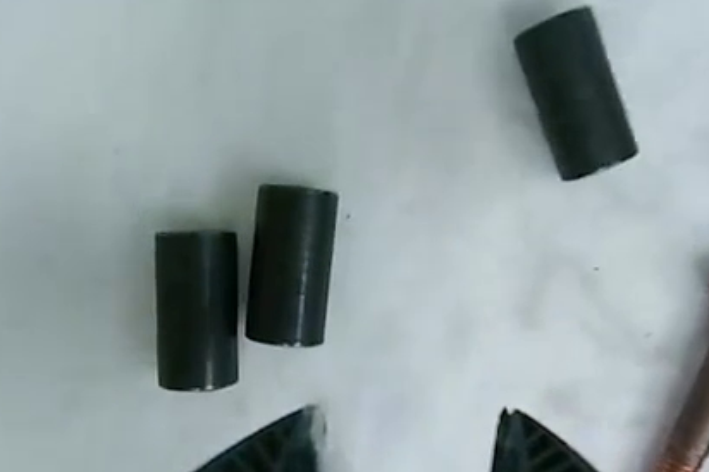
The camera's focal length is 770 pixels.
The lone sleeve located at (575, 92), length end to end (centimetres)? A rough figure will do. 3 centimetres
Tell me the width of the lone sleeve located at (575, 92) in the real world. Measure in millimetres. 17 millimetres
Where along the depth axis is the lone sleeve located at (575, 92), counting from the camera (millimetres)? 166 millimetres
